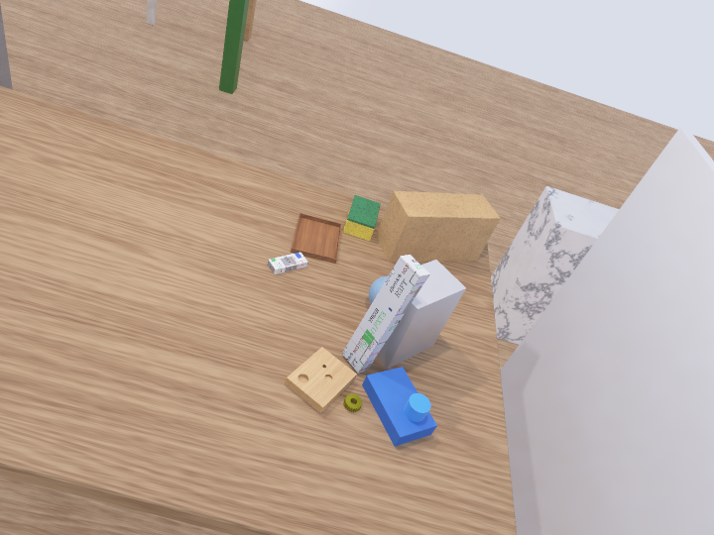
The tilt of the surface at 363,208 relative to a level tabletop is 0°.
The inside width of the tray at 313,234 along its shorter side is 3 inches.
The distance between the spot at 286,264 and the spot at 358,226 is 7 inches.
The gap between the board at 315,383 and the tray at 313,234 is 8 inches.
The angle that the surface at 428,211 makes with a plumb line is 89°.
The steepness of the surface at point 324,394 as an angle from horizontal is 0°.
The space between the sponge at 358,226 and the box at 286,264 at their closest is 5 inches.
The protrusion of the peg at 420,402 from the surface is 1 inch.
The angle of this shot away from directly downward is 50°.
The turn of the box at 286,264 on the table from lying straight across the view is 35°.
